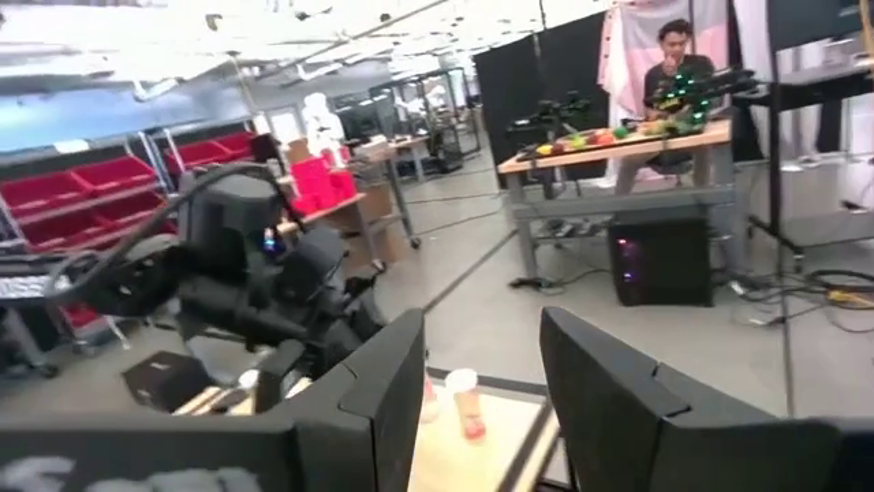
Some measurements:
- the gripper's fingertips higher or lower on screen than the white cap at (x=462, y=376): higher
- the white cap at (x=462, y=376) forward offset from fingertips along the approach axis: 24.0 cm
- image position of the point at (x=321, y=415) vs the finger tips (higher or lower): lower
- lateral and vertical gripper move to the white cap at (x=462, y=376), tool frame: right by 1.0 cm; down by 19.5 cm
